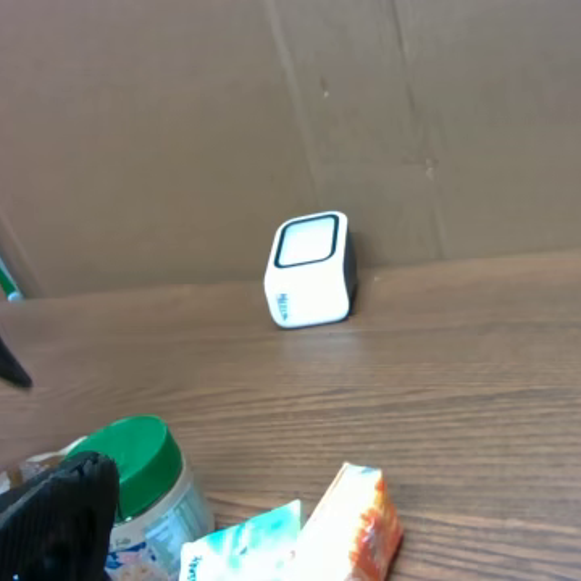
The teal packet: how far above or below the gripper axis, as the wrist camera sees it (centimetres)? Down by 17.5 cm
The jar: how far above or below the gripper axis, as the wrist camera sees it (centimetres)? Down by 15.8 cm
i need the depth for the jar
Report lengths in centimetres. Approx. 28.3 cm
